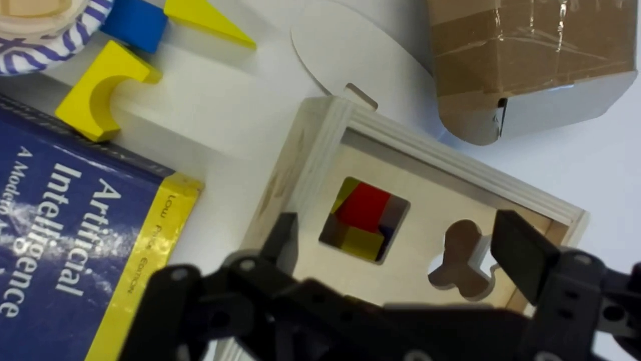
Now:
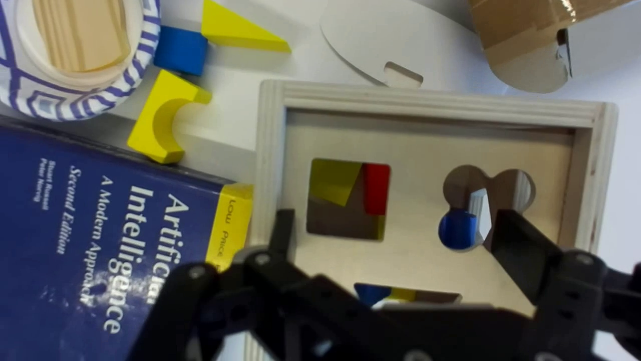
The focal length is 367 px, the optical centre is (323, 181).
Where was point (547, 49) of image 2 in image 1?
[488, 111]
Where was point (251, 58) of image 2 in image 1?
[212, 46]
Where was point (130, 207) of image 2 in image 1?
[50, 185]
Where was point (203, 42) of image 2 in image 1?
[163, 19]
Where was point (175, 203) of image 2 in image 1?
[106, 189]
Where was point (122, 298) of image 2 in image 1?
[26, 280]
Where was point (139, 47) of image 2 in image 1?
[87, 10]
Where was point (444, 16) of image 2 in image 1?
[407, 52]
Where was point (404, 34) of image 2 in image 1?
[369, 60]
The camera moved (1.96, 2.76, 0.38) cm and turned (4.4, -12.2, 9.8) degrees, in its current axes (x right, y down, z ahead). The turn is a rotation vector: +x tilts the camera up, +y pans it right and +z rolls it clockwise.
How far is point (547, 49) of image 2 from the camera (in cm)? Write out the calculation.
In image 1: (488, 111)
Lens distortion: small
Without the rotation = (488, 111) rotated by (-4.4, 12.2, -9.8) degrees = (575, 96)
Parallax in y = 96 - 49 = 47 px
Pixels from centre = 96 - 181 = -85 px
Depth = (focal length · move down - pixels from centre · move ahead) / parallax = (367 · 2.76 - (-85) · 0.38) / 47 = (1012.92 - (-32.3)) / 47 = 1045.22 / 47 = 22.2 cm
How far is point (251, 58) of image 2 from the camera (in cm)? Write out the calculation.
In image 1: (212, 46)
Lens distortion: small
Without the rotation = (212, 46) rotated by (-4.4, 12.2, -9.8) degrees = (277, 95)
Parallax in y = 95 - 58 = 37 px
Pixels from centre = 95 - 181 = -86 px
Depth = (focal length · move down - pixels from centre · move ahead) / parallax = (367 · 2.76 - (-86) · 0.38) / 37 = (1012.92 - (-32.68)) / 37 = 1045.6 / 37 = 28.3 cm
